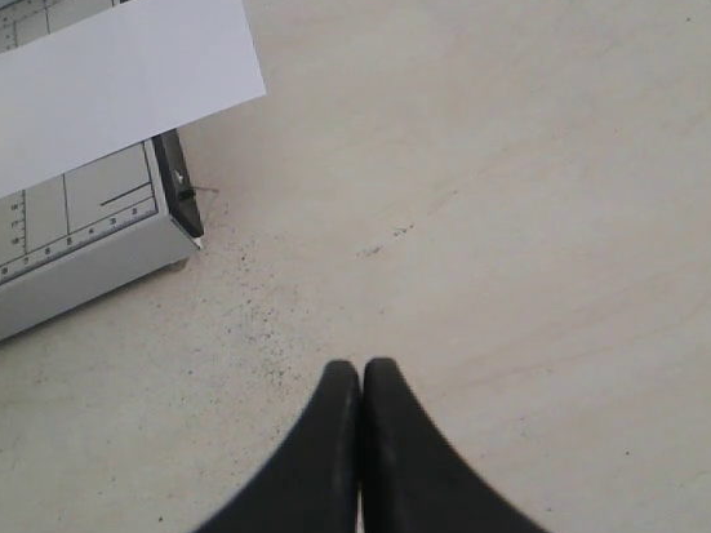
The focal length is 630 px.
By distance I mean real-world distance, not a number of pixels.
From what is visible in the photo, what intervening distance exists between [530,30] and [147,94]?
0.188 m

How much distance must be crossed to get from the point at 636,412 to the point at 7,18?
38.5 centimetres

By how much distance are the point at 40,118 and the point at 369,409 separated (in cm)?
28.6

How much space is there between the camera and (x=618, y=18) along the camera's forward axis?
0.296 m

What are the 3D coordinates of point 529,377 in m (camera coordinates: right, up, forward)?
(0.063, -0.040, 0.231)

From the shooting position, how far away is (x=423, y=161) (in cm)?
28.8

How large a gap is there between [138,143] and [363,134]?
0.104 metres

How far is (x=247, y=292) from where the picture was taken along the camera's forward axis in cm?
28.1

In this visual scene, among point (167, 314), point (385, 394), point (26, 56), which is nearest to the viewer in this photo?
point (385, 394)

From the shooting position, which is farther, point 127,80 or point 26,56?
point 26,56

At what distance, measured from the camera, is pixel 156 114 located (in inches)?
11.60

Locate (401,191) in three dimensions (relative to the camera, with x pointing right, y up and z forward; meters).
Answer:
(0.021, 0.034, 0.283)

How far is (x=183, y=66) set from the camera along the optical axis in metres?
0.306

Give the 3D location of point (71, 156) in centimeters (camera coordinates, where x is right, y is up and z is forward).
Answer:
(-13.1, 5.1, 29.6)

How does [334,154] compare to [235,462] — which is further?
[334,154]

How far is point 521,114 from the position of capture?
0.285 m

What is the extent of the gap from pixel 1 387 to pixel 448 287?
0.670 ft

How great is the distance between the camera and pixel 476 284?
25.3 cm

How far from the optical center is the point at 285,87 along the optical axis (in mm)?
335

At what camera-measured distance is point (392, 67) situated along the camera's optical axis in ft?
1.052

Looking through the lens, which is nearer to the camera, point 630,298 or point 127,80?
point 630,298

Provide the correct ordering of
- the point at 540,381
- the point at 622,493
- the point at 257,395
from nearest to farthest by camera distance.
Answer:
the point at 622,493 → the point at 540,381 → the point at 257,395

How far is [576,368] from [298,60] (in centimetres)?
21.7
